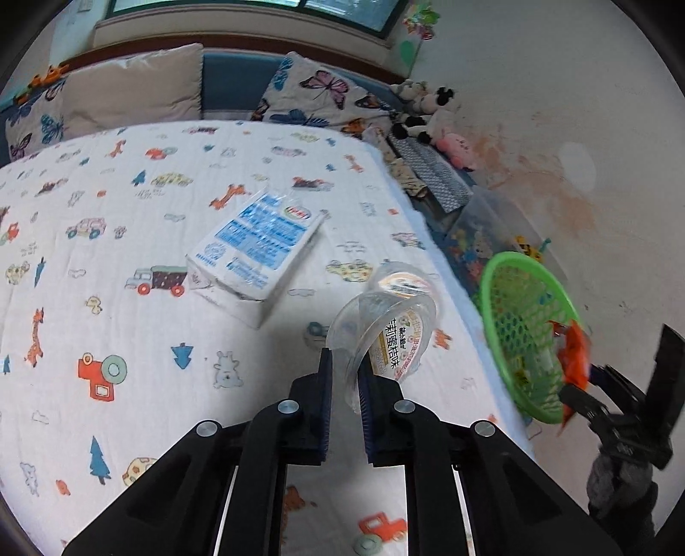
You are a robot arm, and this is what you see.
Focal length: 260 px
What depth does the camera see pixel 186,236 at?
A: 44.9 cm B: 20.4 cm
B
What distance separates pixel 308,133 from pixel 514,208?
A: 89.0 cm B: 15.1 cm C: 49.3 cm D: 27.3 cm
A
the depth at pixel 541,385?
A: 85.1 cm B: 34.5 cm C: 54.2 cm D: 133.7 cm
B
Order pixel 443,271 and pixel 504,341 by distance to the camera: which is closest?
A: pixel 504,341 B: pixel 443,271
B
Ranking pixel 514,208 and pixel 308,133 by distance from the camera, which comes out farther?
A: pixel 308,133 B: pixel 514,208
B
distance camera pixel 533,282
A: 11.5 cm B: 6.4 cm C: 37.6 cm D: 20.8 cm
C
